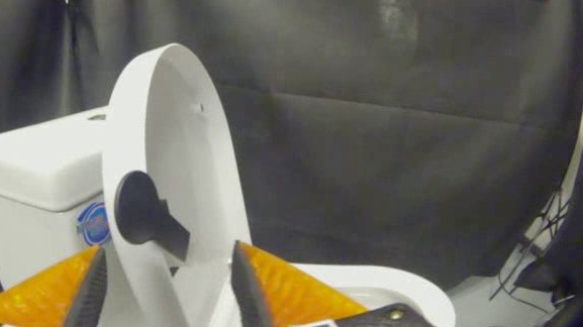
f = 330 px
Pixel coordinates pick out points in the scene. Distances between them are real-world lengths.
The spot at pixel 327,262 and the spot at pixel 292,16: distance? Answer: Roughly 0.715 m
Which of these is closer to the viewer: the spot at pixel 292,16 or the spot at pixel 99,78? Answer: The spot at pixel 99,78
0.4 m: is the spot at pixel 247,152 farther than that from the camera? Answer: Yes
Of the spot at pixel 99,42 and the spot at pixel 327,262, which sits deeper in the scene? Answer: The spot at pixel 327,262
